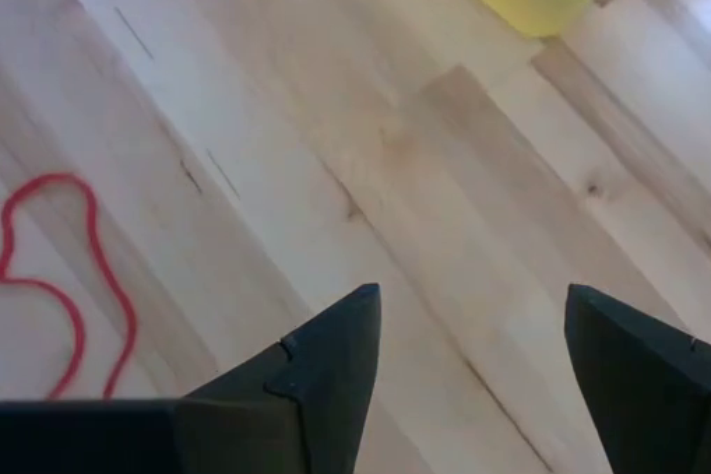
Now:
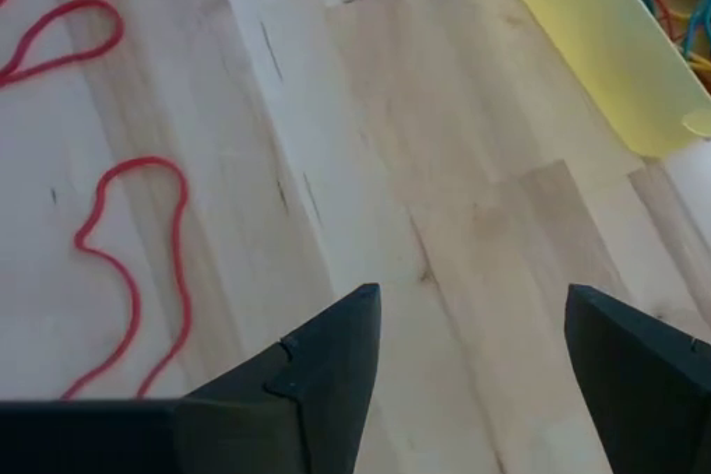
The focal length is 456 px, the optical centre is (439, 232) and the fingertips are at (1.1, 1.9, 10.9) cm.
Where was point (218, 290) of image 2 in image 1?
[154, 283]
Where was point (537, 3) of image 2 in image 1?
out of view
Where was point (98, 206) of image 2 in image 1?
[8, 238]
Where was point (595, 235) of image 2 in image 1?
[512, 129]
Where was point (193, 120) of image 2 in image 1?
[77, 128]
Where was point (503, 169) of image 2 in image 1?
[402, 89]
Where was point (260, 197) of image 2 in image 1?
[169, 184]
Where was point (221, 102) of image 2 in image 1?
[101, 102]
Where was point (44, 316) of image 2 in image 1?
out of view
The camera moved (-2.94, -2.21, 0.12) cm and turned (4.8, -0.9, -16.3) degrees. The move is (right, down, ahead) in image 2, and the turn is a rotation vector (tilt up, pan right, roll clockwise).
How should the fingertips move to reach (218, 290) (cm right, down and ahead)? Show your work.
Same point in image 1: (154, 283)
Lens distortion: small
Without the rotation = (154, 283) rotated by (-4.8, 0.9, 16.3) degrees = (154, 240)
Parallax in x = 154 - 218 = -64 px
Pixels from centre = 154 - 439 = -285 px
Depth = (focal length * move right - pixels from centre * move ahead) / parallax = (456 * (-2.94) - (-285) * 0.12) / (-64) = (-1340.64 - (-34.2)) / (-64) = -1306.44 / (-64) = 20.4 cm
Right of the camera = (x - centre x) * depth / focal length = (218 - 439) * 20.4 / 456 = -9.9 cm
Down from the camera = (y - centre y) * depth / focal length = (290 - 232) * 20.4 / 456 = 2.6 cm
From the fingertips = (right, down, depth) - fingertips = (-9.9, 2.6, 20.4) - (1.1, 1.9, 10.9) = (-11.0, 0.7, 9.5) cm
Between the fingers? no
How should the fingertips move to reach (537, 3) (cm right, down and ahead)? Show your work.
Same point in image 1: out of view, so can't triangulate
Depth by eye ~ 25.5 cm
Right of the camera = (x - centre x) * depth / focal length = (537 - 439) * 25.5 / 456 = 5.5 cm
Down from the camera = (y - centre y) * depth / focal length = (3 - 232) * 25.5 / 456 = -12.8 cm
From the fingertips = (right, down, depth) - fingertips = (5.5, -12.8, 25.5) - (1.1, 1.9, 10.9) = (4.4, -14.7, 14.6) cm
Between the fingers? no
